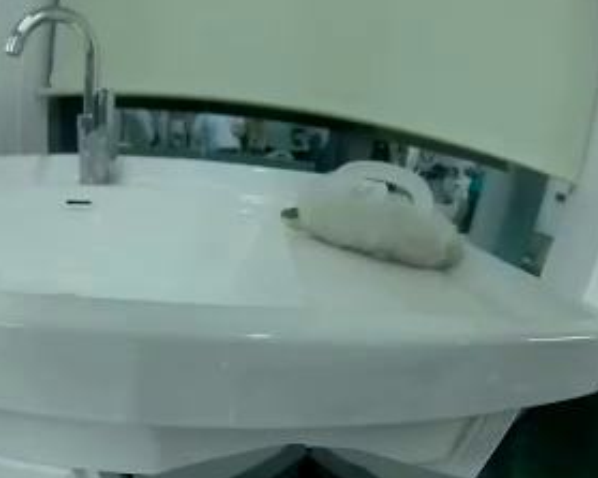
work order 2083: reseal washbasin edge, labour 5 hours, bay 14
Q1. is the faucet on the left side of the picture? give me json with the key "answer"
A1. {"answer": "yes"}

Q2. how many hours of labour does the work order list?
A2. 5 hours

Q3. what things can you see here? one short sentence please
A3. there's a white sink with a shiny faucet, a fluffy pale object on the counter, a white curved piece behind it, and a mirror strip under a pale panel.

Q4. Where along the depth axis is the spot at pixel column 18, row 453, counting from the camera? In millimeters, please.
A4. approximately 152 millimeters

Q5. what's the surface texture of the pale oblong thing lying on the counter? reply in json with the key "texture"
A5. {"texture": "fuzzy"}

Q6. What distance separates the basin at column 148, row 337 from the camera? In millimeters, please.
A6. approximately 106 millimeters

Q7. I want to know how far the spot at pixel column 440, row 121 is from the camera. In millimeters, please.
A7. approximately 791 millimeters

